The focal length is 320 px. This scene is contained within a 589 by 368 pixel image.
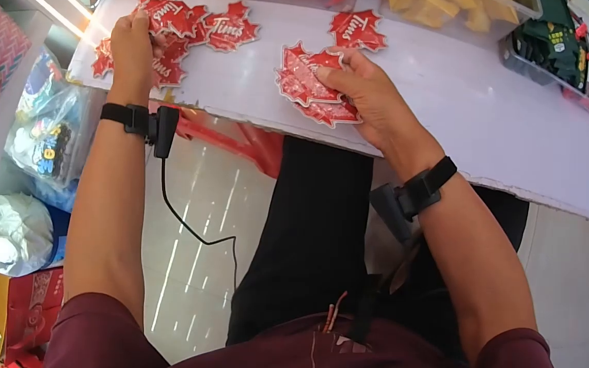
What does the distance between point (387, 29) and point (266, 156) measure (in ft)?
1.347

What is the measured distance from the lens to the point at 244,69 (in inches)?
17.67

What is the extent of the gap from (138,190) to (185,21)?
0.869 ft

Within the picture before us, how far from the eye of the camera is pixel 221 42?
449mm

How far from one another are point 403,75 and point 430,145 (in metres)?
0.172

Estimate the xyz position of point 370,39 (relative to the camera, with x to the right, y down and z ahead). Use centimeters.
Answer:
(12.2, -21.1, 43.4)

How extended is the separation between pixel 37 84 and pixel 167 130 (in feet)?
1.263

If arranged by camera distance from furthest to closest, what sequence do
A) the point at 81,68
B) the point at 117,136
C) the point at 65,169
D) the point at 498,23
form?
1. the point at 65,169
2. the point at 81,68
3. the point at 498,23
4. the point at 117,136

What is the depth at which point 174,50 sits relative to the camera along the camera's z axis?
0.446m

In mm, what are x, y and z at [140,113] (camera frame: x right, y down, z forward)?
(-187, -85, 349)

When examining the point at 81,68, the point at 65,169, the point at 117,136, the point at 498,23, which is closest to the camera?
the point at 117,136

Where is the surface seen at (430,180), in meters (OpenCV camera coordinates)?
(0.144, 0.000, 0.314)

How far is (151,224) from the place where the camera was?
114.1cm

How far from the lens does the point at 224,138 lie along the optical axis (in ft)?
2.484

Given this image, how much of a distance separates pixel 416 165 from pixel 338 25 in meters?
0.261

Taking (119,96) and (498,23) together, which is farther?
(498,23)

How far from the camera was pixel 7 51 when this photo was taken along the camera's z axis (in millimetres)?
295

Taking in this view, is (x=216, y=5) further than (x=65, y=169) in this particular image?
No

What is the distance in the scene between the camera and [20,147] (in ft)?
1.585

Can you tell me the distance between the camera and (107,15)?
473mm

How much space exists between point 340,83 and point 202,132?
499 millimetres

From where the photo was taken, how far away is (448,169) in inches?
12.45
